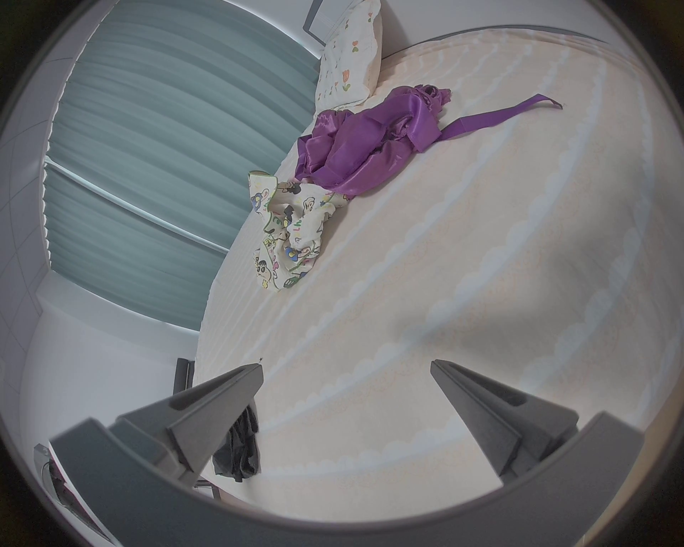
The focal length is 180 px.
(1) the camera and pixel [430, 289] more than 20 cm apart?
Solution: No.
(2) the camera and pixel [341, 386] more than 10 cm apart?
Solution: Yes.
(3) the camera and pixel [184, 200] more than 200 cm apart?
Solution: No.
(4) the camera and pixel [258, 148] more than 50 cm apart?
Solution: Yes.
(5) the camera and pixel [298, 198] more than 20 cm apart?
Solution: Yes.
